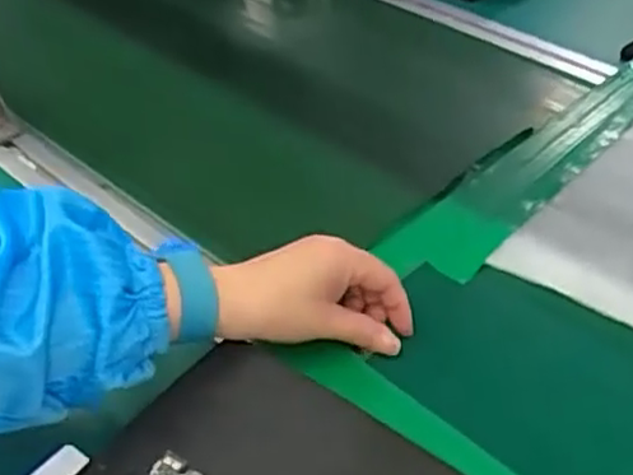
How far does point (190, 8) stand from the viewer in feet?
3.052

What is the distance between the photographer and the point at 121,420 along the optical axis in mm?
447

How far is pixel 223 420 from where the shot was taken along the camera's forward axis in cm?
41.6

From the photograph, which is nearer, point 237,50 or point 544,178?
point 544,178

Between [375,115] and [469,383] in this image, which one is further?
[375,115]

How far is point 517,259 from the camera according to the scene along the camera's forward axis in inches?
20.90

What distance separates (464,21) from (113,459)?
23.67 inches

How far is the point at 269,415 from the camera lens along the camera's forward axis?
41.4 centimetres

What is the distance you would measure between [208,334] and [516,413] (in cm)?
18.3

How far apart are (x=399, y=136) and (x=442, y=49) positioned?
0.115 metres

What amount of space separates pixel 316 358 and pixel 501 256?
0.500 ft

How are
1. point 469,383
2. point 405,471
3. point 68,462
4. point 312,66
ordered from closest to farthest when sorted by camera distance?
point 405,471
point 68,462
point 469,383
point 312,66

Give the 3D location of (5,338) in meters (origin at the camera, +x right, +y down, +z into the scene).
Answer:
(-0.145, 0.047, 0.393)

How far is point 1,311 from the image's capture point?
0.397m

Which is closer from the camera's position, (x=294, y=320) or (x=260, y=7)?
(x=294, y=320)

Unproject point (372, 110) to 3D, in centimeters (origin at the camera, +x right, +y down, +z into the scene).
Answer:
(5.6, -12.7, 78.8)

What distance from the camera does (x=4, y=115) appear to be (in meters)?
0.738

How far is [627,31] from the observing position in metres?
0.870

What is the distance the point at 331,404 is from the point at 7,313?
0.535ft

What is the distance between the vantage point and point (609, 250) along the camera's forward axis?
52.7 cm

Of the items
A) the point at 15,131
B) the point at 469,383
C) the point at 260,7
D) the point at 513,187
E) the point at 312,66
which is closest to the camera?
the point at 469,383

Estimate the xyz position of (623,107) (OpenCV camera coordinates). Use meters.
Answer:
(0.263, -0.112, 0.658)

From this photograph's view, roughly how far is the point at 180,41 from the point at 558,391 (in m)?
0.672
